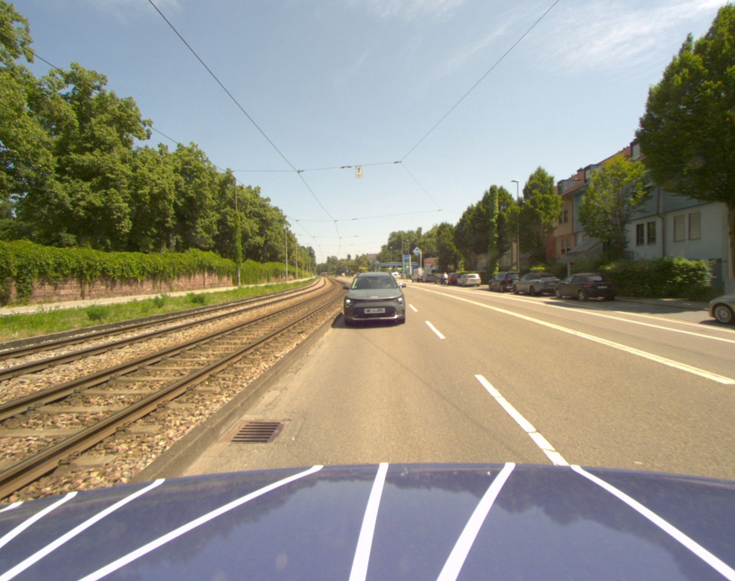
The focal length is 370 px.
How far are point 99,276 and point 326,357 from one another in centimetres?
2011

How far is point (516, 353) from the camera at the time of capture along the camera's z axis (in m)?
7.29

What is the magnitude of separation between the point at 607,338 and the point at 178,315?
1440 centimetres

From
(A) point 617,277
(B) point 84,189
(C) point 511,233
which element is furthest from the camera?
(C) point 511,233

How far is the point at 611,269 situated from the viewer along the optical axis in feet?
70.0

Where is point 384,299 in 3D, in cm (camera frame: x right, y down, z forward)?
(53, 26, 1108)

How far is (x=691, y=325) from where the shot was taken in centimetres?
1186

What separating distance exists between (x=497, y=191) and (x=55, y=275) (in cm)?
4035

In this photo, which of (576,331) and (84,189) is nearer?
(576,331)

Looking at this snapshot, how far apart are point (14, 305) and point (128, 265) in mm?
7507

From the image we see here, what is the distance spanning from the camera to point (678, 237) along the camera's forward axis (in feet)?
71.1

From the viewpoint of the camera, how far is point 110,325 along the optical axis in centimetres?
1154

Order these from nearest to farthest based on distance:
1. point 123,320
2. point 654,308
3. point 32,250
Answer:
point 123,320
point 654,308
point 32,250

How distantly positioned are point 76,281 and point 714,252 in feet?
112

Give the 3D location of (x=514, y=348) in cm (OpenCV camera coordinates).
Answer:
(312, 121, 776)

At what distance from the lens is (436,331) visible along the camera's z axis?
10.4 meters

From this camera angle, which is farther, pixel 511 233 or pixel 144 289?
pixel 511 233

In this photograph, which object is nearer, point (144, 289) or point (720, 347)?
point (720, 347)

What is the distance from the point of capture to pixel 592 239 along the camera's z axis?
28.8 metres

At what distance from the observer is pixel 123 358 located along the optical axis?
7885 millimetres

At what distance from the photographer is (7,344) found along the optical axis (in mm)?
8536

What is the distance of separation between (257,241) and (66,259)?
43469 mm

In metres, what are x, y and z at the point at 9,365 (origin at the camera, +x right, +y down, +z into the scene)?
(-6.79, 1.42, 7.50)
